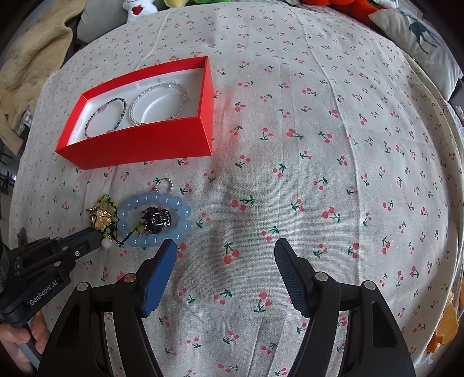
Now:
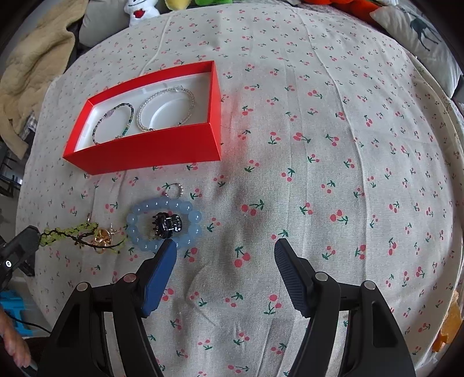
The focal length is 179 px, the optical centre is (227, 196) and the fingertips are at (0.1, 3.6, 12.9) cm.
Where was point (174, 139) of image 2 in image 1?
[165, 133]
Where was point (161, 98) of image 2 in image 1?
[154, 93]
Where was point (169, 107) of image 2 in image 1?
[161, 102]
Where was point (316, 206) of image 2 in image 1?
[307, 202]
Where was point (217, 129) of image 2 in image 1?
[209, 124]
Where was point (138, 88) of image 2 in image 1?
[132, 83]
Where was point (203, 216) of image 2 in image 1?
[192, 211]
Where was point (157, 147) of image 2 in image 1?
[148, 141]
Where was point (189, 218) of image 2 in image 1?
[178, 213]
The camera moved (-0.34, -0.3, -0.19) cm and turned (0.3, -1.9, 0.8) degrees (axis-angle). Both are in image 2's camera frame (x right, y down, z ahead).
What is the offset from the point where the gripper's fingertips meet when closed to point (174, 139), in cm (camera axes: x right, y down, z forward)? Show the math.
In image 1: (165, 133)
Lens distortion: small
With the camera's turn undone = (165, 133) rotated by (-0.3, 1.9, -0.8) degrees = (171, 136)
Parallax in x = 171 - 174 = -3 px, too small to triangulate
Estimated depth ≈ 13.6 cm
Right of the camera ≈ -4.3 cm
Down from the camera ≈ -4.6 cm
Offset = (right, down, depth) - fingertips = (-4.3, -4.6, 13.6) - (0.1, 3.6, 12.9) = (-4.4, -8.2, 0.7) cm
Would closing now pinch that exact spot? no
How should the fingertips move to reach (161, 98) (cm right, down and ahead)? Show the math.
In image 1: (154, 93)
Lens distortion: too large to triangulate
Estimated depth ≈ 16.3 cm
Right of the camera ≈ -7.1 cm
Down from the camera ≈ -10.6 cm
Offset = (right, down, depth) - fingertips = (-7.1, -10.6, 16.3) - (0.1, 3.6, 12.9) = (-7.2, -14.2, 3.4) cm
Would closing now pinch that exact spot? no
